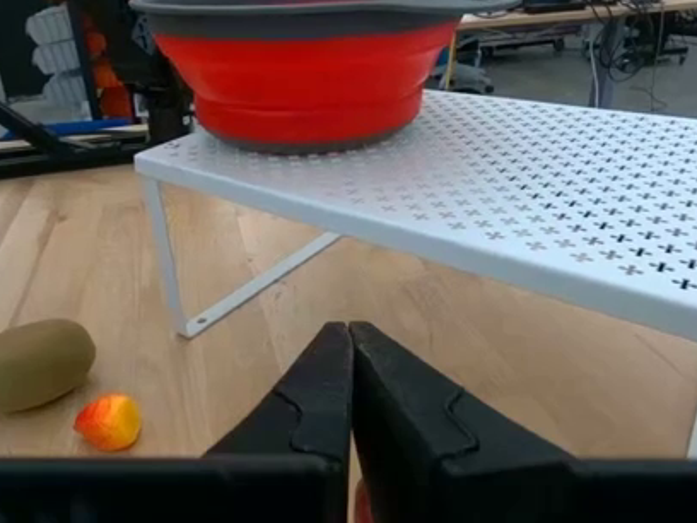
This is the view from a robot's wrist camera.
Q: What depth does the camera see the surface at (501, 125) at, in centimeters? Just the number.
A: 34.2
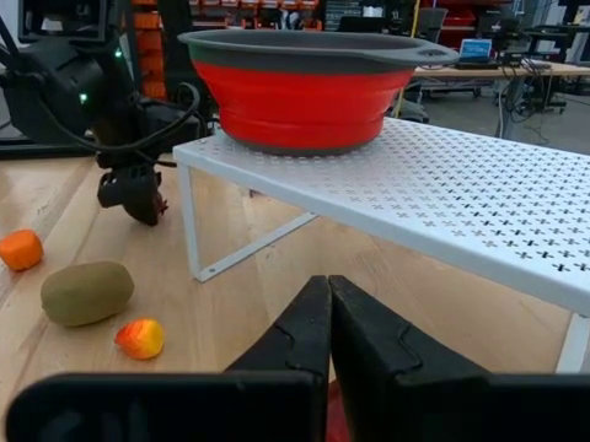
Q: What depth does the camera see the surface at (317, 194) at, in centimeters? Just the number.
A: 24.8
